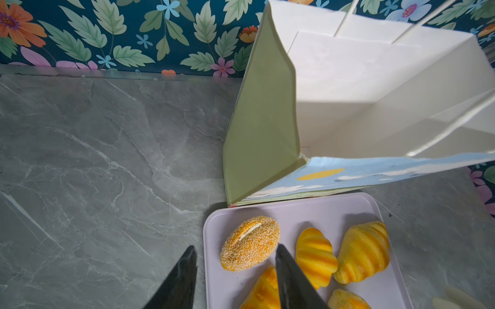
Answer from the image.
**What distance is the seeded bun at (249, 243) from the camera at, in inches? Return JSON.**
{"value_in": 10.6}

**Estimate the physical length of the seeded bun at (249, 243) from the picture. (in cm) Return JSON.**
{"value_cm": 10.9}

